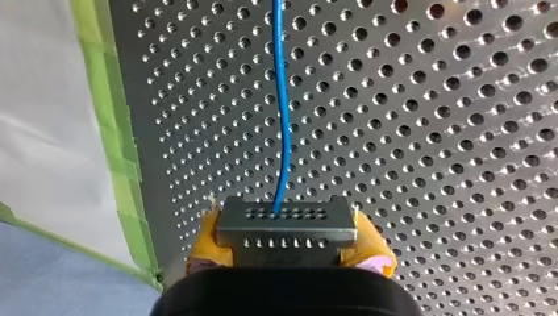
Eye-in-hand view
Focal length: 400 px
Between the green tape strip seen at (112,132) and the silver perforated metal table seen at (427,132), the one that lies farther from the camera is the green tape strip.
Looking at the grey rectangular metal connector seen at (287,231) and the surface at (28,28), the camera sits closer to the grey rectangular metal connector seen at (287,231).
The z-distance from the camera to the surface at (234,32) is 28 cm.
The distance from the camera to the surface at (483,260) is 32 cm.
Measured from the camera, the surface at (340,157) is 31 cm away.
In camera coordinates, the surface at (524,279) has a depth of 31 cm.
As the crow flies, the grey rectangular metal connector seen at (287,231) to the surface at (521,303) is 30 cm.
